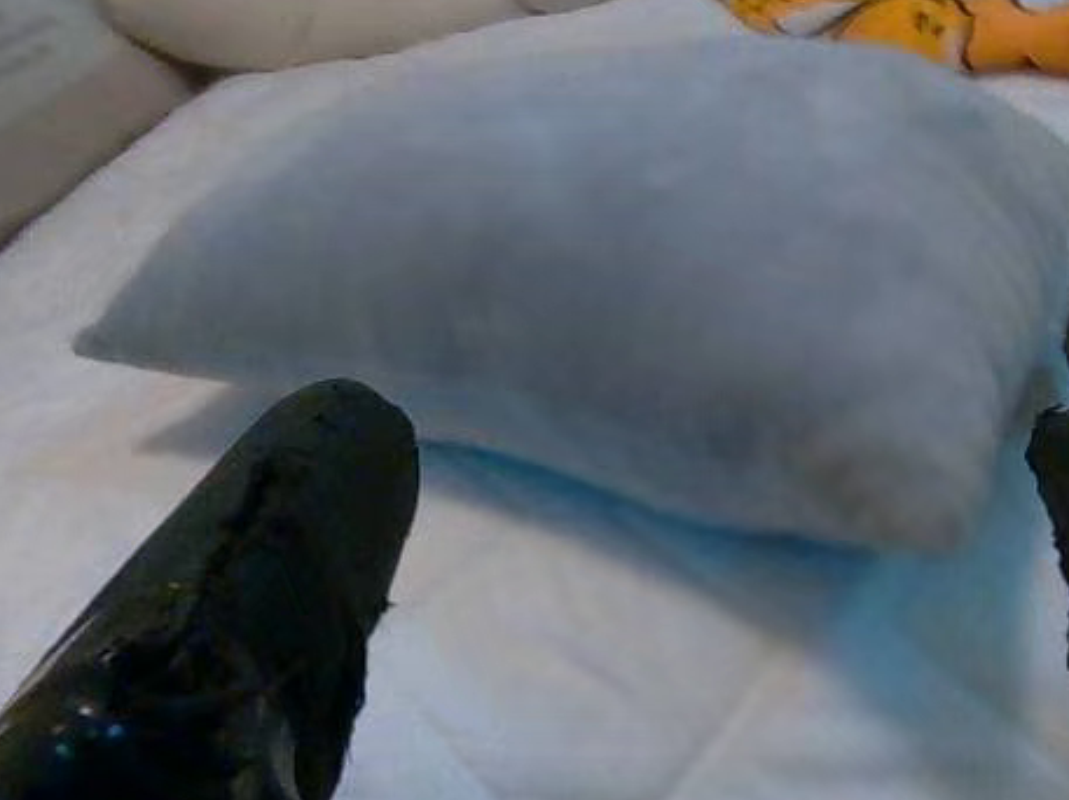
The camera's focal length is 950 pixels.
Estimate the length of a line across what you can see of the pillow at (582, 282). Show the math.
Actual span ≈ 16.1 cm
Edges: (535, 460), (646, 49)
Apparent span = √((646 - 535)² + (460 - 49)²) = 426 px
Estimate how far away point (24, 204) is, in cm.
83.0
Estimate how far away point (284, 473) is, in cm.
7.7
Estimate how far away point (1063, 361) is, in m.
0.320
